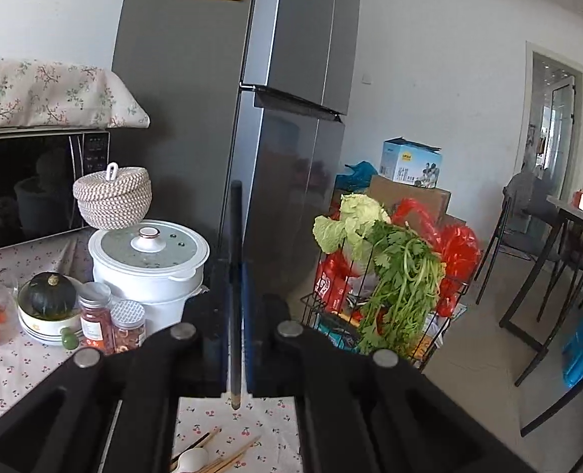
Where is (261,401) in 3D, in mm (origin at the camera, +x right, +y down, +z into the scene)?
(-39, 289, 484)

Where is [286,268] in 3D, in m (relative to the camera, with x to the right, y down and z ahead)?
(-0.016, 0.123, 1.174)

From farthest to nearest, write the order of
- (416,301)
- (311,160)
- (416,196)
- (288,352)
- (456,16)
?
1. (456,16)
2. (416,196)
3. (311,160)
4. (416,301)
5. (288,352)

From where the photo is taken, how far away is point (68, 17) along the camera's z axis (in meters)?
0.576

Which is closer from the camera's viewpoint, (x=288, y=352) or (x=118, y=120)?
(x=288, y=352)

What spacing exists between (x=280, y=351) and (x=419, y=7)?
3.255 metres

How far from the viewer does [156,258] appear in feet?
1.665

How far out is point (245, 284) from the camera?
0.105 m

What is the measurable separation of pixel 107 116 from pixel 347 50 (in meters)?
0.998

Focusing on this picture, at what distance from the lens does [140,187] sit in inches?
21.50

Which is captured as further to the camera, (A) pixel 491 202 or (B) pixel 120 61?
(A) pixel 491 202

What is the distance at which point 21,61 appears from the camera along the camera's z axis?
0.334m

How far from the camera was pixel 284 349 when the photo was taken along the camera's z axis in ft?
0.252

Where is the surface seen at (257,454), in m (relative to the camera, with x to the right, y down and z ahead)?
(-0.033, 0.332, 0.381)

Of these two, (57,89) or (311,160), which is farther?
(311,160)

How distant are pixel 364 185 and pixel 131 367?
2798mm

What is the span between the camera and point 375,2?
2.329 m

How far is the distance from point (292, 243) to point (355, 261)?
610mm

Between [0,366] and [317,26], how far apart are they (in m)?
1.144

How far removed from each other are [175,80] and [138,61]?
0.184 m

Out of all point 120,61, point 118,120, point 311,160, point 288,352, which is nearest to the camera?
point 288,352

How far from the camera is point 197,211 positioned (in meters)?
0.788

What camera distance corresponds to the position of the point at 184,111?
0.719m
